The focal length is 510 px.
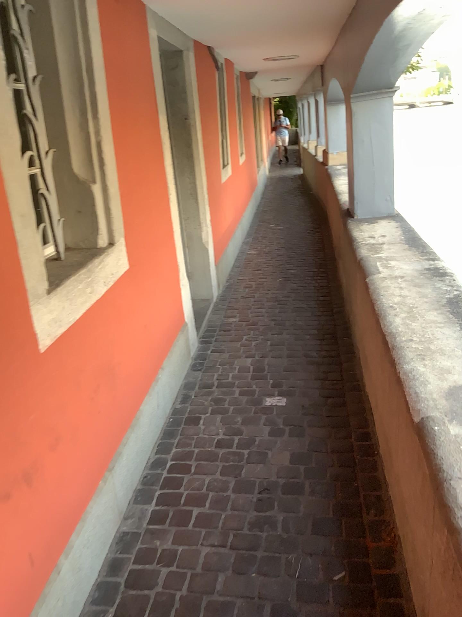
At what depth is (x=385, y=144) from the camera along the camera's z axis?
3.71m

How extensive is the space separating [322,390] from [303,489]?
0.80m

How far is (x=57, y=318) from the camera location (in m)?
1.61

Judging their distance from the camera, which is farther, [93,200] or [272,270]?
[272,270]

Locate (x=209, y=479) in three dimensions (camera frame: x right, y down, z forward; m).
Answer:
(-0.09, 0.72, 2.14)

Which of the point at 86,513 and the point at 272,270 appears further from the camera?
the point at 272,270

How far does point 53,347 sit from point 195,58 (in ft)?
10.3

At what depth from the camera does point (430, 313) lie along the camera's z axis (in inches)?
80.4

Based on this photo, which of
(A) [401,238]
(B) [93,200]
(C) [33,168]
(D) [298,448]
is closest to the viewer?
(C) [33,168]

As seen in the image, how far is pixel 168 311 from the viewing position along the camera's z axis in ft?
9.45

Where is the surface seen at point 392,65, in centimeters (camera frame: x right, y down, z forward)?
(88, -133, 283)

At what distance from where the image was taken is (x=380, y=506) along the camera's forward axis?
6.23 feet

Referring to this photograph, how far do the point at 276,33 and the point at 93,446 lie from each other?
3284mm

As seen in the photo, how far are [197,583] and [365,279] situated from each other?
1.57 meters

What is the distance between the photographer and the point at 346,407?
258cm

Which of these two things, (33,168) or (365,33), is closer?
(33,168)

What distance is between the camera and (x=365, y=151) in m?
3.71

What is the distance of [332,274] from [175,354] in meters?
1.60

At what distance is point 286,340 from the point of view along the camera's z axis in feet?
11.3

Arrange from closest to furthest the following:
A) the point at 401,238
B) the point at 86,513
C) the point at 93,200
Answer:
the point at 86,513 < the point at 93,200 < the point at 401,238

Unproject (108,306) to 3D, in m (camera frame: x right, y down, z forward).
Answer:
(-0.49, 0.00, 2.03)

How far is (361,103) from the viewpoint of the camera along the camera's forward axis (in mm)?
3627

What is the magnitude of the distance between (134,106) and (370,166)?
2.01 m
